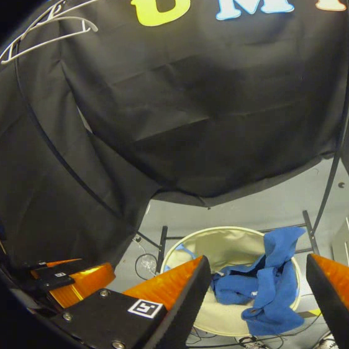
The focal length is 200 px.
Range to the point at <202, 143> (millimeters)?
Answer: Around 1096 millimeters.
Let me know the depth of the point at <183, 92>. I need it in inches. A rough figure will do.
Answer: Roughly 37 inches.
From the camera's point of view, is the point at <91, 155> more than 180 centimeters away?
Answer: no
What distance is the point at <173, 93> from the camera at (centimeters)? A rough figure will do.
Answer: That's 95 centimeters.
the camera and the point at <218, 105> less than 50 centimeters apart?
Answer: no
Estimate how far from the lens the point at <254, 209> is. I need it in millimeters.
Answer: Close to 1093 millimeters.
